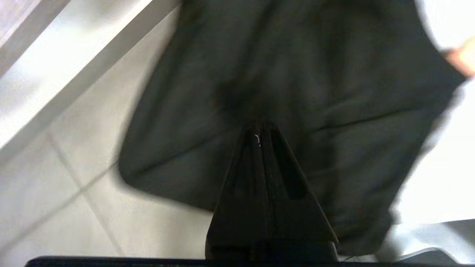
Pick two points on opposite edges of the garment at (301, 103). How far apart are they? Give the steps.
Actual span: about 29.1 cm
Endpoints: (160, 58), (424, 142)
Span in the image = sqrt((424 - 160)^2 + (142 - 58)^2) = 277 px
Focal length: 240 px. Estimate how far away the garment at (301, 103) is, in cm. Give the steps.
Depth = focal length * actual span / span in the image = 240 * 29.1 / 277 = 25.2 cm
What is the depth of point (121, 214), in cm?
78.8
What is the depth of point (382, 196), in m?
0.238
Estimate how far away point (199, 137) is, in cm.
28.4
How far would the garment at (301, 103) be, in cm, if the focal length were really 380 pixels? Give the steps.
Depth = focal length * actual span / span in the image = 380 * 29.1 / 277 = 39.9 cm
